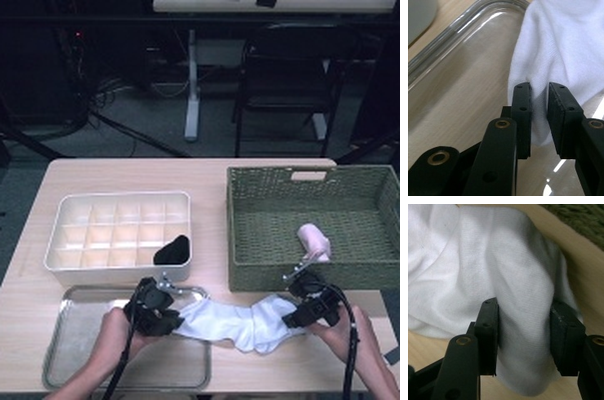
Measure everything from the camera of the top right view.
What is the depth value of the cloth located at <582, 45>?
114mm

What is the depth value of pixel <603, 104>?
126mm

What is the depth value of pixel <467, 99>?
128mm

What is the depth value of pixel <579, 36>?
117mm

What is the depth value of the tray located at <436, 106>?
127mm

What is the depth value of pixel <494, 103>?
127mm

